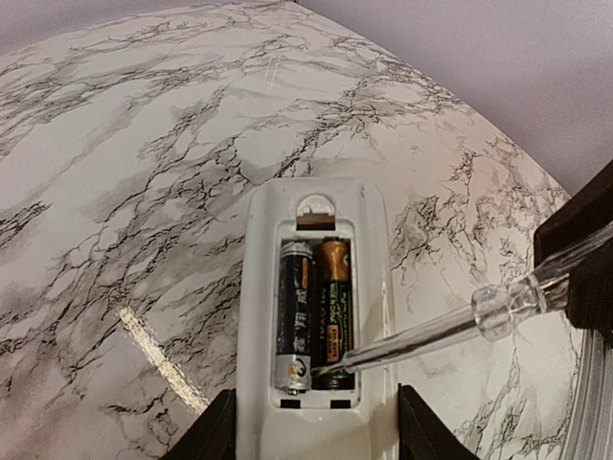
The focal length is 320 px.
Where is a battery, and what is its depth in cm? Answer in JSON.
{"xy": [292, 359], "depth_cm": 8.0}
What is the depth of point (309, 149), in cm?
26.2
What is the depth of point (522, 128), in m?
0.451
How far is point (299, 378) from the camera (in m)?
0.078
